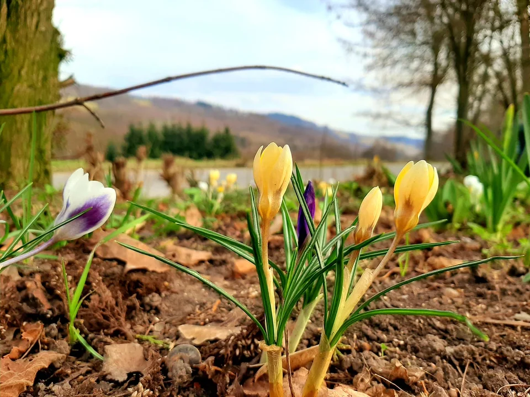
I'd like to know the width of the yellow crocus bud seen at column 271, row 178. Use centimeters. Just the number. 1.5
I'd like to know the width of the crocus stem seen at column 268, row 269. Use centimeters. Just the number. 0.3
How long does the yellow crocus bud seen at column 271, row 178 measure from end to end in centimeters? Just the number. 3.1
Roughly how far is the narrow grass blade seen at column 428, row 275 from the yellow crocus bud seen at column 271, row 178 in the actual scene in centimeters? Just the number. 7.5
